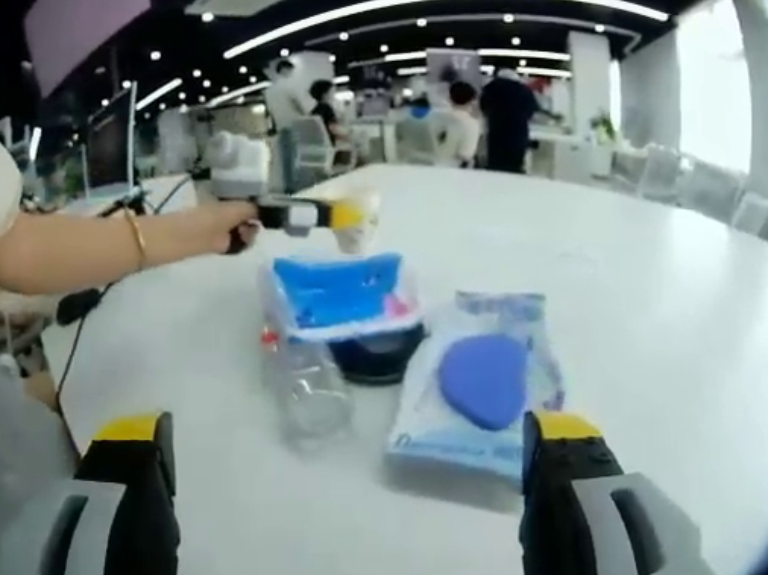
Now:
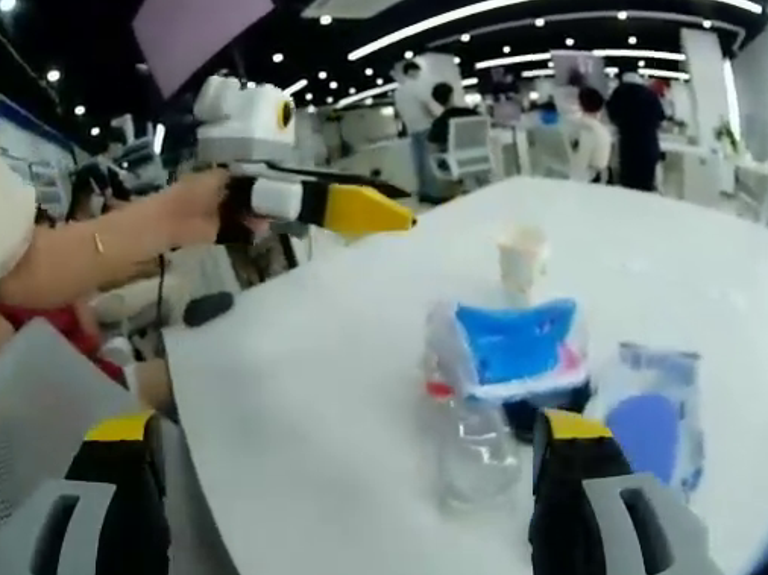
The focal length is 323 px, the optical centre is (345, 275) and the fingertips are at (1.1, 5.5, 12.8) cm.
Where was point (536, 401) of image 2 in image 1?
[365, 341]
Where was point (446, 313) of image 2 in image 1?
[267, 269]
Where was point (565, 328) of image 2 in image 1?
[392, 279]
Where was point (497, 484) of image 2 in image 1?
[337, 418]
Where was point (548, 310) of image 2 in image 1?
[374, 263]
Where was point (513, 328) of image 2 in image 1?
[337, 280]
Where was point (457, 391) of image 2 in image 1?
[281, 336]
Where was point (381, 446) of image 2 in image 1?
[230, 397]
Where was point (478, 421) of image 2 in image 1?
[303, 360]
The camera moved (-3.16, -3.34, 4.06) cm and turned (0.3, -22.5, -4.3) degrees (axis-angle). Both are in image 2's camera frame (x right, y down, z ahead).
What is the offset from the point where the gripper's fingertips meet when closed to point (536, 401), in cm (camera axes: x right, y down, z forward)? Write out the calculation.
In image 1: (365, 341)
Lens distortion: too large to triangulate
Depth ≈ 20.4 cm
Right of the camera ≈ 14.8 cm
Down from the camera ≈ 9.7 cm
From the fingertips = (right, down, depth) - fingertips = (14.8, 9.7, 20.4) - (1.1, 5.5, 12.8) = (13.7, 4.2, 7.6) cm
If I closed now, would that point be between the fingertips? no
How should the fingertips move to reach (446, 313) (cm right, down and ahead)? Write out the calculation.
In image 1: (267, 269)
Lens distortion: too large to triangulate
Depth ≈ 25.2 cm
Right of the camera ≈ 8.2 cm
Down from the camera ≈ 3.0 cm
From the fingertips = (right, down, depth) - fingertips = (8.2, 3.0, 25.2) - (1.1, 5.5, 12.8) = (7.1, -2.5, 12.4) cm
If I closed now, would that point be between the fingertips? no
